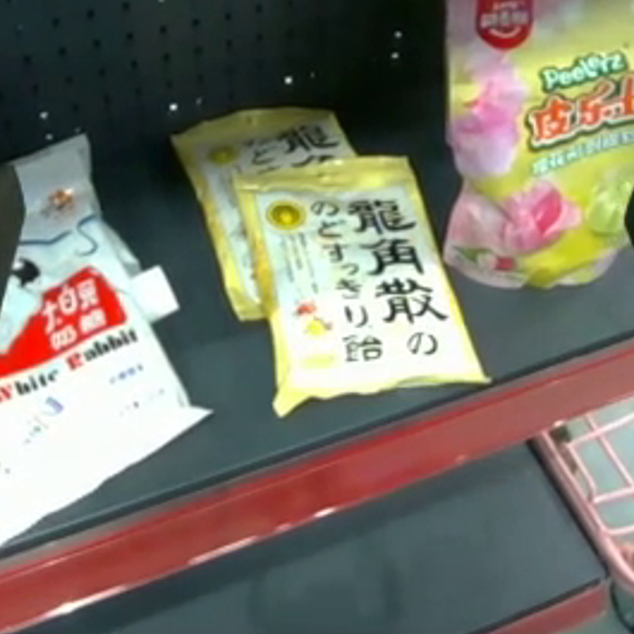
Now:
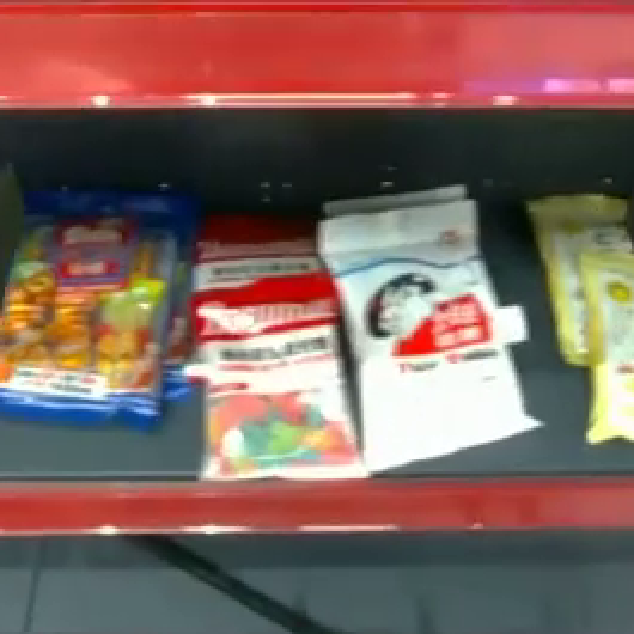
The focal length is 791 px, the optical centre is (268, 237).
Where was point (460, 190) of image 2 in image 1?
[79, 140]
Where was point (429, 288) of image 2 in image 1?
[32, 274]
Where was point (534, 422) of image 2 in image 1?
[199, 412]
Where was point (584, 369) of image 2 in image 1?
[264, 324]
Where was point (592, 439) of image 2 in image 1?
[280, 410]
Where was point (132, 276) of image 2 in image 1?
out of view
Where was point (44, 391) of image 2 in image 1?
out of view
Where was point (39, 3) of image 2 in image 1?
out of view
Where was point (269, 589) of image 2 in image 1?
out of view
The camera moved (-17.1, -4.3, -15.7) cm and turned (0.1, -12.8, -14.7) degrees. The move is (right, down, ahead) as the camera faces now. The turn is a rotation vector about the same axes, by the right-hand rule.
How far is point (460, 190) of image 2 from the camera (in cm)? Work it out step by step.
In image 1: (79, 140)
Lens distortion: small
With the camera's turn undone = (79, 140) rotated by (-0.1, 12.8, 14.7) degrees = (287, 122)
Shift in x = 287 − 460 = -173 px
Pixels from centre = 287 − 268 = 19 px
Depth = (focal length × move right − pixels from centre × move ahead) / shift = (791 × (-17.1) − 19 × (-15.7)) / (-173) = (-13526.1 − (-298.3)) / (-173) = -13227.8 / (-173) = 76.5 cm
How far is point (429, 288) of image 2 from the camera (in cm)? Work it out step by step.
In image 1: (32, 274)
Lens distortion: small
With the camera's turn undone = (32, 274) rotated by (-0.1, 12.8, 14.7) degrees = (212, 237)
Shift in x = 212 − 429 = -217 px
Pixels from centre = 212 − 268 = -56 px
Depth = (focal length × move right − pixels from centre × move ahead) / shift = (791 × (-17.1) − (-56) × (-15.7)) / (-217) = (-13526.1 − 879.2) / (-217) = -14405.3 / (-217) = 66.4 cm
